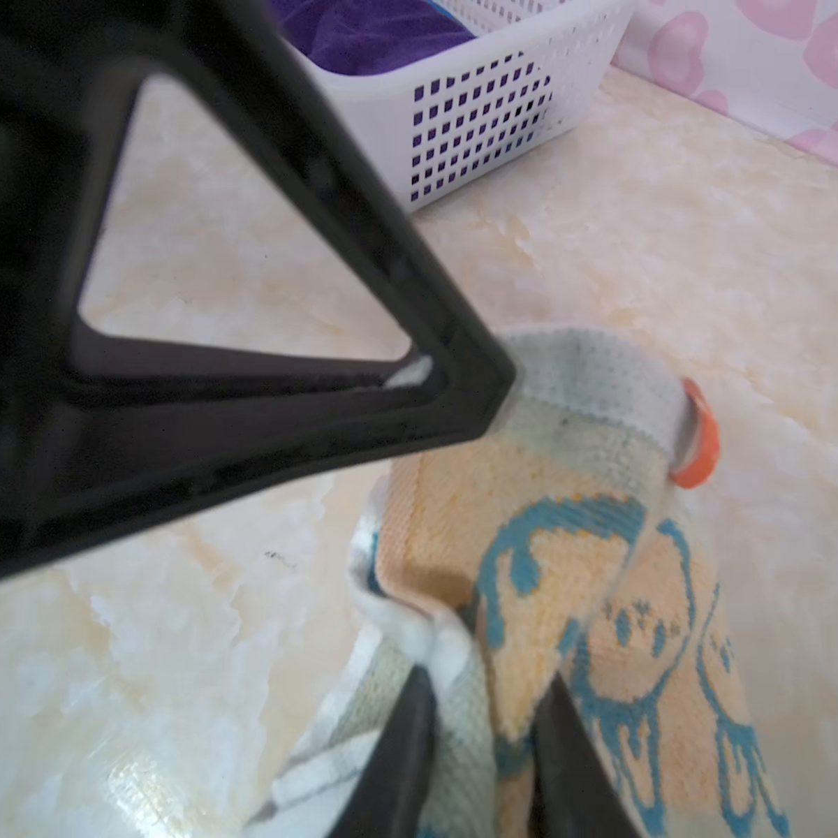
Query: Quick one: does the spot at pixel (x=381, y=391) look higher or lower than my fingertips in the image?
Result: Higher
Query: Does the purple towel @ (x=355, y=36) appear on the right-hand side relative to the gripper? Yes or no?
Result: No
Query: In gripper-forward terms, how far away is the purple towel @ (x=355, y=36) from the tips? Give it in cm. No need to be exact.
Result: 39 cm
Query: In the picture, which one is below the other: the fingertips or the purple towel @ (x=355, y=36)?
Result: The fingertips
